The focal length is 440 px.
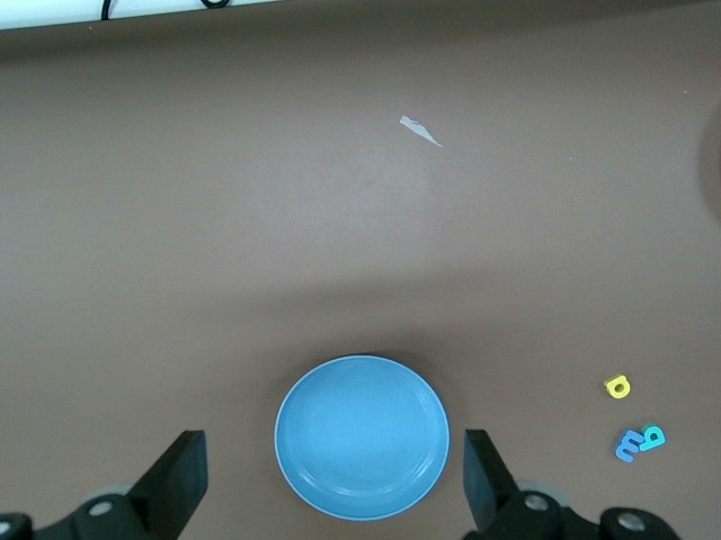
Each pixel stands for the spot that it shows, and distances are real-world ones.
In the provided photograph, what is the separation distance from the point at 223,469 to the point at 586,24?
66.1 cm

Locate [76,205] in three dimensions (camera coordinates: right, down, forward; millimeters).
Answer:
(-330, -80, 497)

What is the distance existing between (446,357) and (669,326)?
10.38 inches

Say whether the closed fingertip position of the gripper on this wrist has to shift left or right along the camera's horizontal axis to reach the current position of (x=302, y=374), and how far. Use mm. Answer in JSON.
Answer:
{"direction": "left", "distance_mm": 62}

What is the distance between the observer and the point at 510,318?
507mm

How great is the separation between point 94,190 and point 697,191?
2.256ft

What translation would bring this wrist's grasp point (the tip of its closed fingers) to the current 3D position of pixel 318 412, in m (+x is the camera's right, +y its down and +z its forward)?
(-0.044, 0.100, 0.350)

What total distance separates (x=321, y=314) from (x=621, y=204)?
0.365 metres

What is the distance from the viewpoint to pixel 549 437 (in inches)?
20.47

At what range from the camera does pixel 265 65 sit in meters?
0.480

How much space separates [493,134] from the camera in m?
0.486

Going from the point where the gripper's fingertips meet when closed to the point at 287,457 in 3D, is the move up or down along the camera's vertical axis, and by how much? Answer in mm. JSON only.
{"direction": "down", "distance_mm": 150}

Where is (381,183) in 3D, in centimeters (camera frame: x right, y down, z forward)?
(2.0, -10.3, 49.2)

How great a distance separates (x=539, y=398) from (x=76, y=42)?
2.180ft

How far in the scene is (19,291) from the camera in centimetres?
50.7

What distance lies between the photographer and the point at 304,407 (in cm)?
51.0

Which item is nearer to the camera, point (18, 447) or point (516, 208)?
point (516, 208)

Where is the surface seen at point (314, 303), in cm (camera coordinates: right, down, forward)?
(-5.7, 3.3, 50.7)

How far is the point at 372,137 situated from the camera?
487mm

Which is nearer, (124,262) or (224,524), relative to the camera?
(124,262)

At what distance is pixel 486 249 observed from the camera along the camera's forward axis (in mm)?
499

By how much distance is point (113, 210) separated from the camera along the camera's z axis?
1.630 ft

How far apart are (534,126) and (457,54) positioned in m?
0.116

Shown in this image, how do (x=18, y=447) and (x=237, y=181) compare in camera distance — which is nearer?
(x=237, y=181)

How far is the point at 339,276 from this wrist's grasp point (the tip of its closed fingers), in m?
0.345
